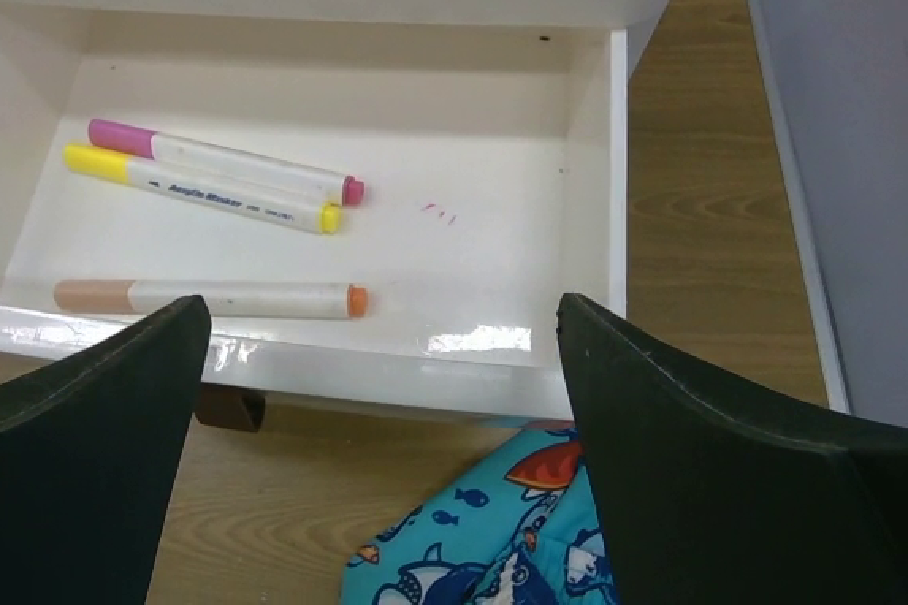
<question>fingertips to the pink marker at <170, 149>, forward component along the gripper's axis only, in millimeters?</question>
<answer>114 millimeters</answer>
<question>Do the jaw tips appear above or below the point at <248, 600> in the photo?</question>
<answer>above</answer>
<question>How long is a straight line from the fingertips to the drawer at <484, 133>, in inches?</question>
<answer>5.6 inches</answer>
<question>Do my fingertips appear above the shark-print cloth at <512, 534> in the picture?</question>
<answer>yes</answer>
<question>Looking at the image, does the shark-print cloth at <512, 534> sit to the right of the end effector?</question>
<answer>yes</answer>
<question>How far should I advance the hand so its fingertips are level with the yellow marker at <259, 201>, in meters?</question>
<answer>0.093 meters</answer>
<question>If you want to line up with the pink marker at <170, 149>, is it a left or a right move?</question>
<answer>left</answer>
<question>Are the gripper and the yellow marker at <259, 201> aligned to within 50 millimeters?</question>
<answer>no</answer>
